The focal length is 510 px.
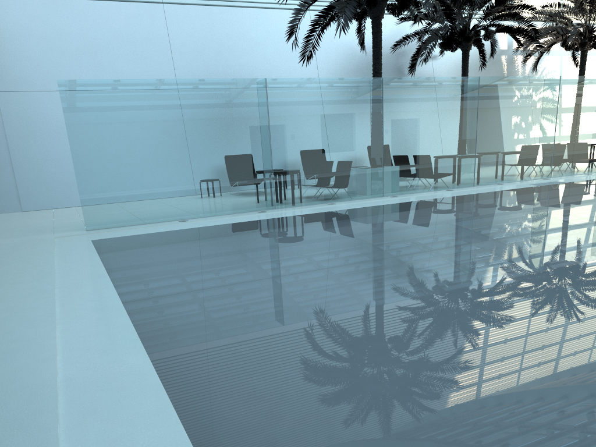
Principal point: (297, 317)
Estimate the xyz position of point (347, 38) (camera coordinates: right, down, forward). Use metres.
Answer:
(1.77, -9.98, 18.09)

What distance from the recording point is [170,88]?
967cm

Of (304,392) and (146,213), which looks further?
(146,213)

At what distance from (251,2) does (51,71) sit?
6817 mm

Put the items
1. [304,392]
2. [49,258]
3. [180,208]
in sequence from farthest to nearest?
[180,208], [49,258], [304,392]

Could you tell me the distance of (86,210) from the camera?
9624 millimetres

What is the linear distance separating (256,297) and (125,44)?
13.9 m

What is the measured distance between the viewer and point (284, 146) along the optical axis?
10924 millimetres

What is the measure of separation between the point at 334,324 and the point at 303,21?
16851 millimetres

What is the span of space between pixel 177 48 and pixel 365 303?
14698mm

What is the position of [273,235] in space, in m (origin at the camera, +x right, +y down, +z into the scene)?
(-0.40, -1.33, 8.19)

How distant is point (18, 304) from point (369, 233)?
4943mm

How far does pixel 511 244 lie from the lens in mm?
6408

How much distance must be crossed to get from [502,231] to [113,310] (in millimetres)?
5463

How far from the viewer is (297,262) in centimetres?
617

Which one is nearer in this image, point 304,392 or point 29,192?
point 304,392

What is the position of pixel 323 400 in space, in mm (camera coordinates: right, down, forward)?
(143, 458, 2809)

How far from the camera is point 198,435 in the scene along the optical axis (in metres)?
2.55

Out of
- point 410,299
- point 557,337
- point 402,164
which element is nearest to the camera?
point 557,337

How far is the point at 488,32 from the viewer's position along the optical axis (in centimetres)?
1574

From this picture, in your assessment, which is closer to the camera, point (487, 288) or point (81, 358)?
point (81, 358)

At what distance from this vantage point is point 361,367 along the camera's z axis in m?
3.19

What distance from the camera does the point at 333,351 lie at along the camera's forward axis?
3.46m
